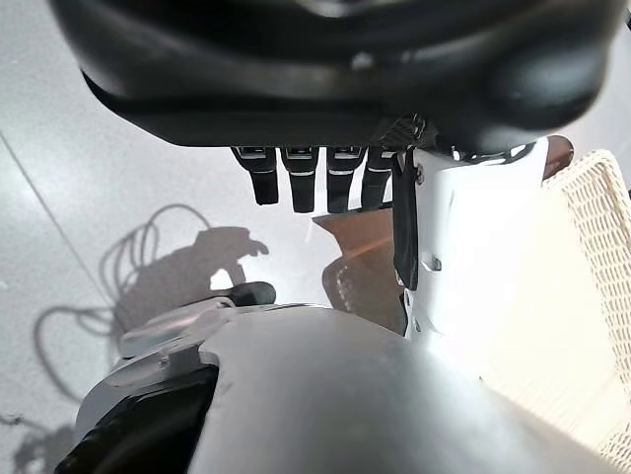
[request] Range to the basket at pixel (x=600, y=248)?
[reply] About 0.474 m
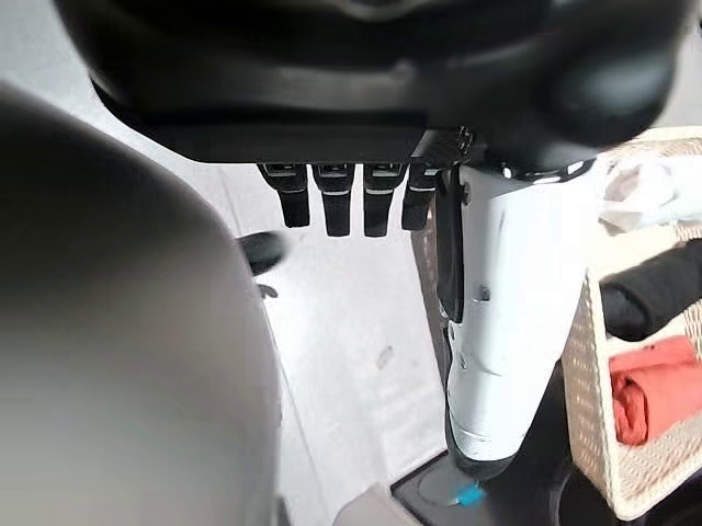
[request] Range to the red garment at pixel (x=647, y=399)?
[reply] About 0.466 m
